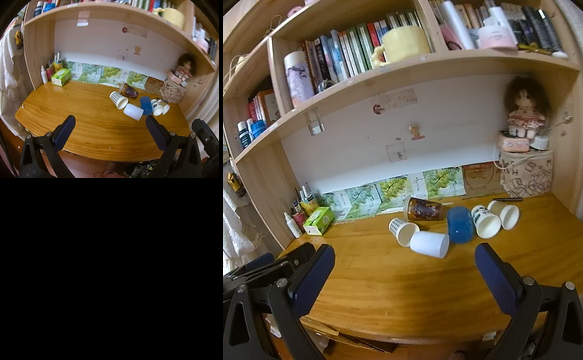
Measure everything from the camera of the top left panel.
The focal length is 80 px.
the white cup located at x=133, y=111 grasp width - 59mm.
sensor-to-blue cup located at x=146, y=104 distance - 424mm.
